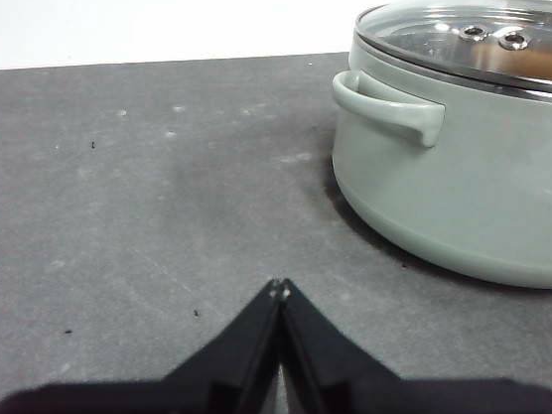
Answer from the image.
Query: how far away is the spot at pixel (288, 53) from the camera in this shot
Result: Close to 74.8 centimeters.
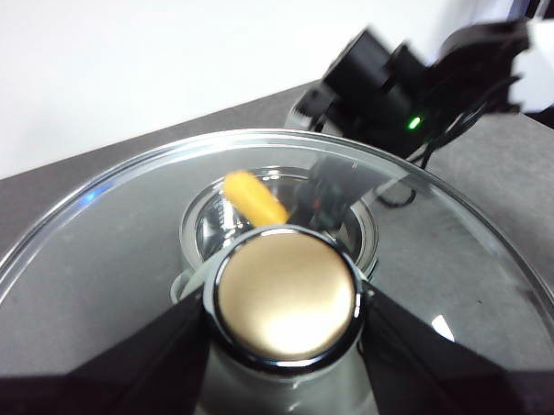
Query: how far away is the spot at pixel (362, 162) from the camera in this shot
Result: Close to 23.2 centimeters.
